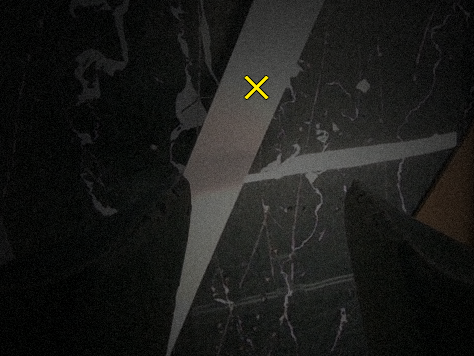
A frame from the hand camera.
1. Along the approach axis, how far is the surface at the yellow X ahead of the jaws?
Roughly 53 mm.
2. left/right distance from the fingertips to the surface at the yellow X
4 mm left.
